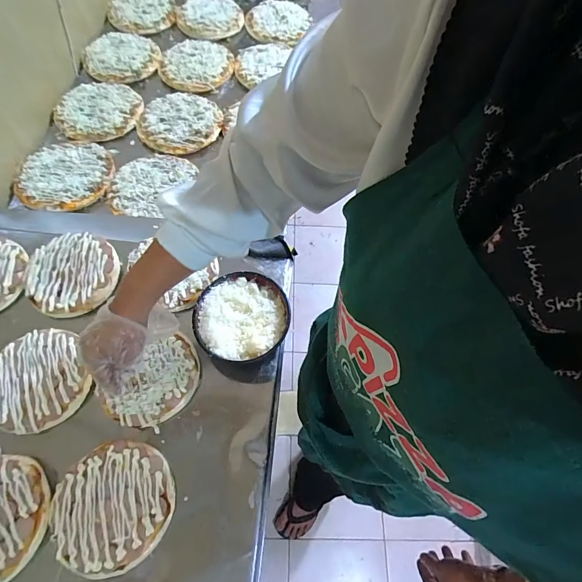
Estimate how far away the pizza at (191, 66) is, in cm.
101.4
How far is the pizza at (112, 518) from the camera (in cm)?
46.3
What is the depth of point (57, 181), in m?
0.794
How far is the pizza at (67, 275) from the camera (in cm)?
60.1
